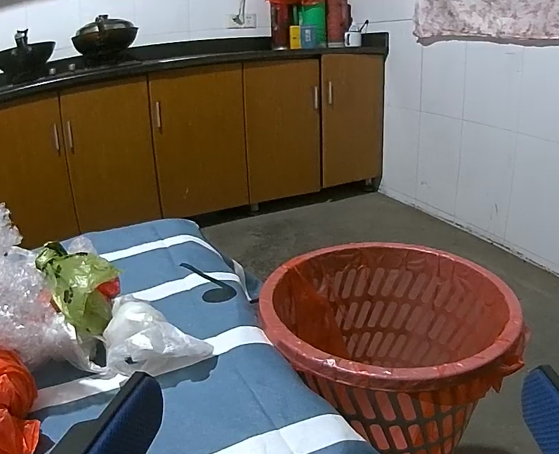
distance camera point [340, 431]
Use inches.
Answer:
11.3 in.
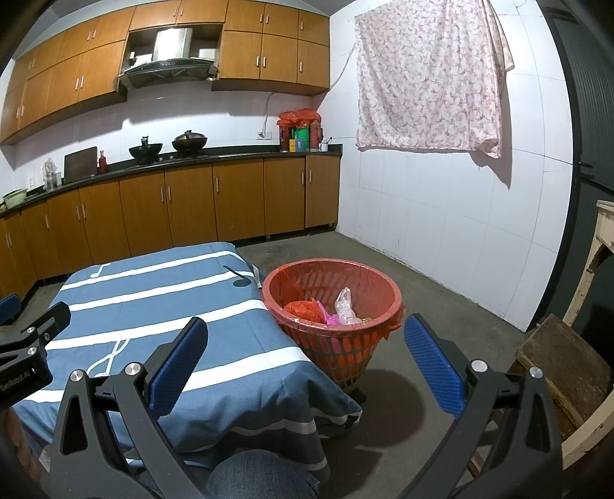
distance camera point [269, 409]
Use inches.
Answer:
9.5 in.
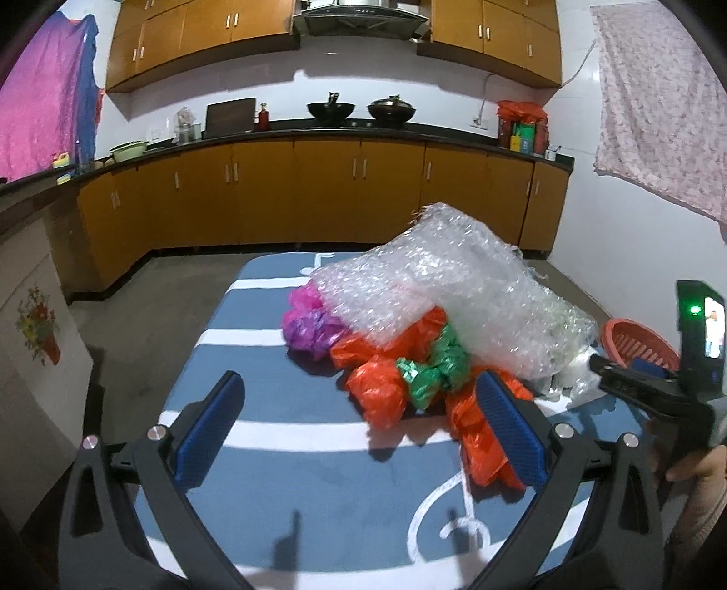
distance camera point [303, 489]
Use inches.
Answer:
6.7 in.
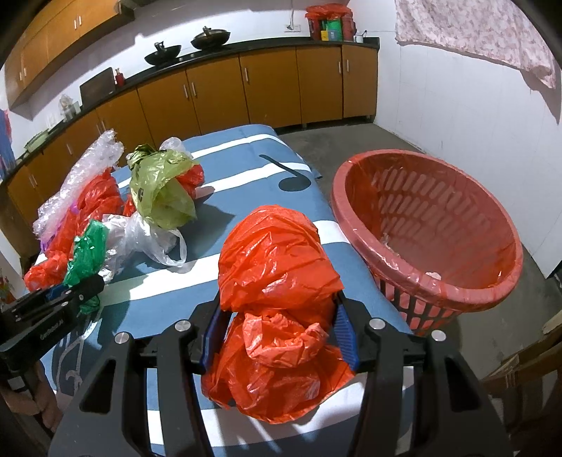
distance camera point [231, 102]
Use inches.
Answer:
52.9 in.
